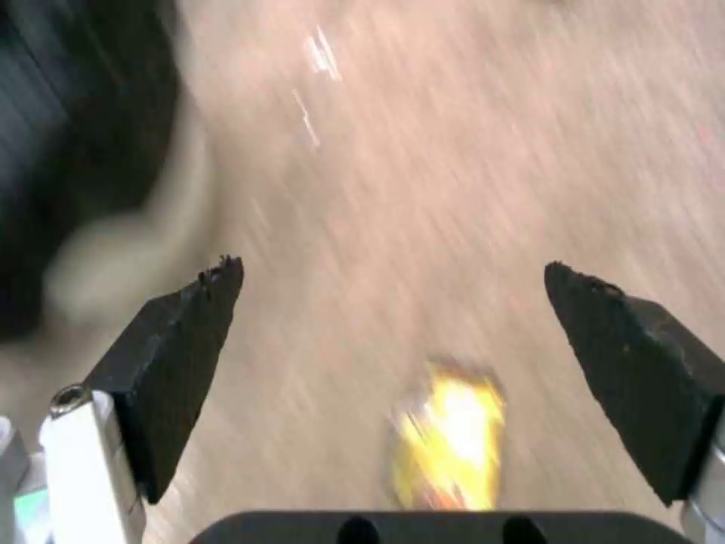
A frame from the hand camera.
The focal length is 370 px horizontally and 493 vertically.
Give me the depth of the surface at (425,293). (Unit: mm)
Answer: 309 mm
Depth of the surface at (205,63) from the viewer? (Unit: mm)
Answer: 518 mm
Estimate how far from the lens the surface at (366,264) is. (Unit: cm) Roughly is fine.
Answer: 33 cm
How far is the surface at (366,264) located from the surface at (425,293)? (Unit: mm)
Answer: 58 mm
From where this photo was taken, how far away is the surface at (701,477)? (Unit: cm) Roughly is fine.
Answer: 7 cm
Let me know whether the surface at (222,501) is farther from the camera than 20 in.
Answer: nope
